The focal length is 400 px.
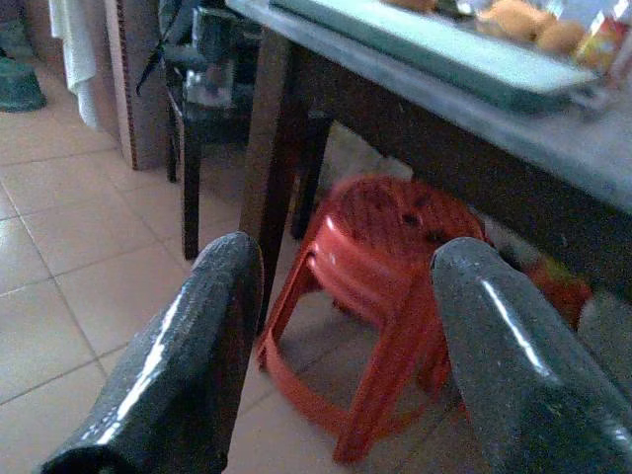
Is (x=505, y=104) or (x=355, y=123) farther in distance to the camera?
(x=355, y=123)

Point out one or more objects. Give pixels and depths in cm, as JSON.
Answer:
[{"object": "red stool", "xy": [384, 257], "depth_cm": 55.5}]

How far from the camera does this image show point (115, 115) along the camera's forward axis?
4.267 ft

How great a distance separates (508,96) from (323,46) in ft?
0.635

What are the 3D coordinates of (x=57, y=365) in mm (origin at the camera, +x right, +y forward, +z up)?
(-521, 797, -266)

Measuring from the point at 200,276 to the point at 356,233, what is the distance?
522 millimetres

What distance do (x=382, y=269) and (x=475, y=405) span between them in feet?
1.536

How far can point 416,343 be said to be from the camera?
21.49 inches

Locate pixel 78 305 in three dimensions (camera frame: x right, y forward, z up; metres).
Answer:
(-0.539, 0.897, -0.163)

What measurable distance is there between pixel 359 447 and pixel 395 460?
0.340 ft

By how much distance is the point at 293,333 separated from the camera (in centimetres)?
91.2

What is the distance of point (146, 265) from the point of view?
3.302 feet

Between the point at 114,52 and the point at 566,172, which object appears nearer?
the point at 566,172

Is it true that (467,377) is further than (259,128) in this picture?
No

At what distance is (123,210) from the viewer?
3.718 ft

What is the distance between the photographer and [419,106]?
396mm

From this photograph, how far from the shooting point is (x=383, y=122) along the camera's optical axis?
17.17 inches

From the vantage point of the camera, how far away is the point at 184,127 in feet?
2.830
